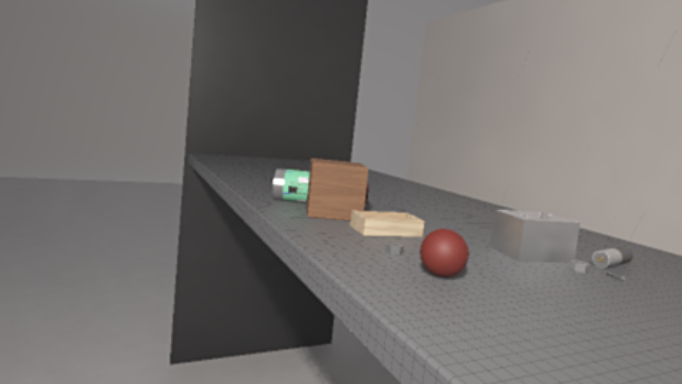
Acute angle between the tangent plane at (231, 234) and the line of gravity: 0 deg
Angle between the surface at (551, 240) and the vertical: 0 deg
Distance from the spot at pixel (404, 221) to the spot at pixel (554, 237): 0.16 m
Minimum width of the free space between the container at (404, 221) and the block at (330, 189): 0.02 m
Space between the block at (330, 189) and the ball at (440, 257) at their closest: 0.19 m
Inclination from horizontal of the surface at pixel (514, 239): 89 deg
